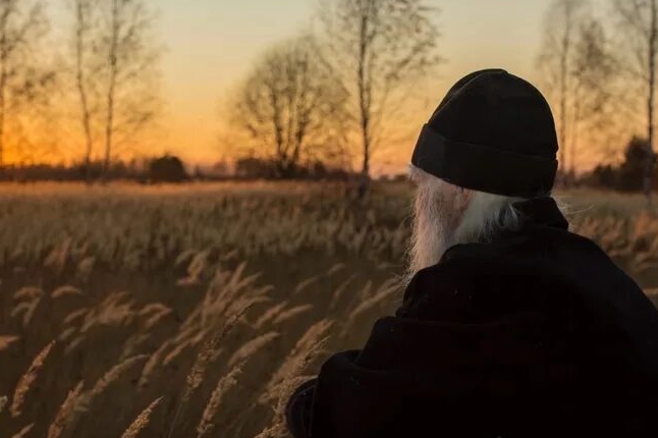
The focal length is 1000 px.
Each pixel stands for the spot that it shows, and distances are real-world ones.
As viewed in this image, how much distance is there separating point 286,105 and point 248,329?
49.6 m

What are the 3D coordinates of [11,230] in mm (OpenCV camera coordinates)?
(-3864, 140, 11943)

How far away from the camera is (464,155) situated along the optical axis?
2076 millimetres

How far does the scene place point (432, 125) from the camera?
2.15 metres

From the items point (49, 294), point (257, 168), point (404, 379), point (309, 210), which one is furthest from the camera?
point (257, 168)

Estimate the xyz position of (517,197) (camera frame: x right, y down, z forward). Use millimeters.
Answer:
(389, -44, 2091)

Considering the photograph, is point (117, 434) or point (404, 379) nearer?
point (404, 379)

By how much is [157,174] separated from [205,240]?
40.0 metres

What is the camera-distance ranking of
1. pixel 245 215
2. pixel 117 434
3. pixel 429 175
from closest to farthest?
pixel 429 175, pixel 117 434, pixel 245 215

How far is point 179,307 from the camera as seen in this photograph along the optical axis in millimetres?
7592

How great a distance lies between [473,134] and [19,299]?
5.93 m

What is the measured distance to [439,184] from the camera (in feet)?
7.06

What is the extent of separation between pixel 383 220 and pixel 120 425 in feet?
47.8

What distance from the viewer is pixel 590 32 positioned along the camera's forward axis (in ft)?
121

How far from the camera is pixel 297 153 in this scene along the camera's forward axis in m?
50.5

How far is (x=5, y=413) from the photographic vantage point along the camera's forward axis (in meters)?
4.21

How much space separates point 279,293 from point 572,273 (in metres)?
6.64

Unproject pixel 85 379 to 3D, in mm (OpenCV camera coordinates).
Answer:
(-1199, 787, 4799)

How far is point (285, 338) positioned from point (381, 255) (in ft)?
18.7

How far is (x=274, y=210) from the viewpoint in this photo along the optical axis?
15.8 m

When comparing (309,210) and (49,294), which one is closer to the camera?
(49,294)

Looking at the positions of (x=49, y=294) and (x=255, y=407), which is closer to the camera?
(x=255, y=407)

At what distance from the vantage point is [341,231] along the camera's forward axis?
13.4 metres
